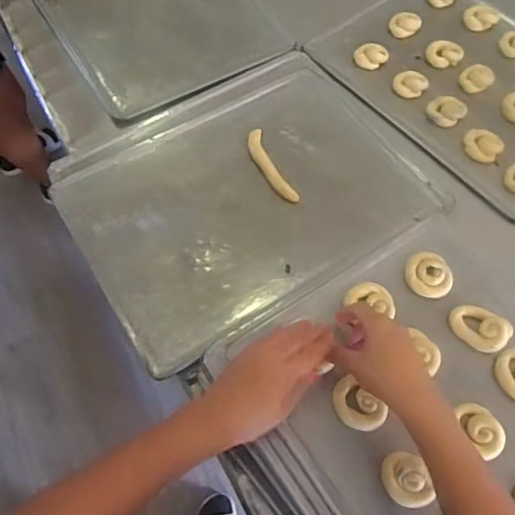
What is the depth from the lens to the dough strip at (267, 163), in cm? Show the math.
Edges: (252, 130), (294, 203)
Physical span parallel to the image plane ≈ 12.2 cm
Apparent span = sqrt((294 - 252)^2 + (203 - 130)^2) = 84 px
Focal length ≈ 520 px
Depth = focal length * physical span / apparent span = 520 * 12.2 / 84 = 75.5 cm
